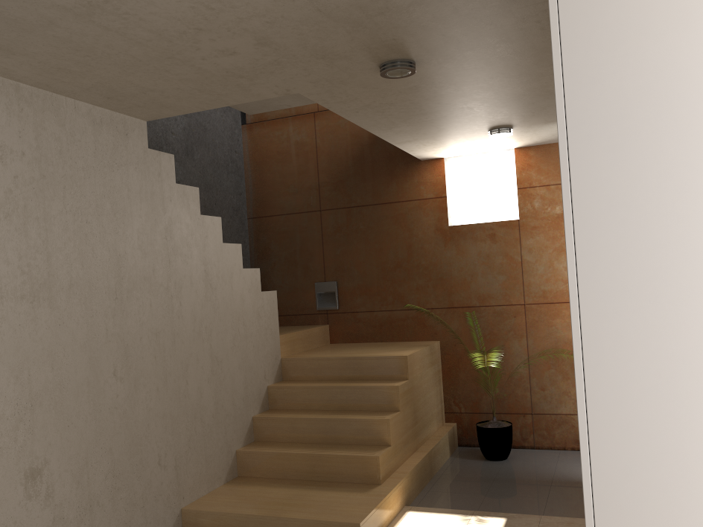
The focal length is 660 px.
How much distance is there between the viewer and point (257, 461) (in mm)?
4483

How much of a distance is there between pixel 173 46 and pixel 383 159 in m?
3.41

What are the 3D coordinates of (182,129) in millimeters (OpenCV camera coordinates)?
(-1437, -1140, 5594)

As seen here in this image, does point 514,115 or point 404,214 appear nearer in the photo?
point 514,115

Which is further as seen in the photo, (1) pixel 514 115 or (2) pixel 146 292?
(1) pixel 514 115

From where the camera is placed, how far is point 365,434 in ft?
14.6

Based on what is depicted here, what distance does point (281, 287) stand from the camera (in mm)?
6377

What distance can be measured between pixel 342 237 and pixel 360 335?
0.92 metres

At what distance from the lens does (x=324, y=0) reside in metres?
2.40

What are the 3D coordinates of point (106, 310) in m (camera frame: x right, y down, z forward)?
(-1.30, 0.25, 3.47)

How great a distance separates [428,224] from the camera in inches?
230

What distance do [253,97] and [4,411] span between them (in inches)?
77.1

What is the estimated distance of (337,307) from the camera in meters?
6.14

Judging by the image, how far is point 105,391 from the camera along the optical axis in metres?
3.42

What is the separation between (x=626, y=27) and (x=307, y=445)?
143 inches

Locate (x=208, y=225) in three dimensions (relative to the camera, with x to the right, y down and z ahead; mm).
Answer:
(-964, -258, 4428)

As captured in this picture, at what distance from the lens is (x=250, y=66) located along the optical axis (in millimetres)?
3062

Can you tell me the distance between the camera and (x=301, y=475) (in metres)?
4.36

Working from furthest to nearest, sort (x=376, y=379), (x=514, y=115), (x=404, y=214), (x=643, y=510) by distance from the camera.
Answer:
(x=404, y=214) → (x=376, y=379) → (x=514, y=115) → (x=643, y=510)

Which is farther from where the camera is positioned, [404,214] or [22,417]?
[404,214]

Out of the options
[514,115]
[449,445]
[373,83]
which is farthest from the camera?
[449,445]

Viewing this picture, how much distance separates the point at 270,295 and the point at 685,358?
391cm

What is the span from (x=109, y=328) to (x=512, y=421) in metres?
3.52
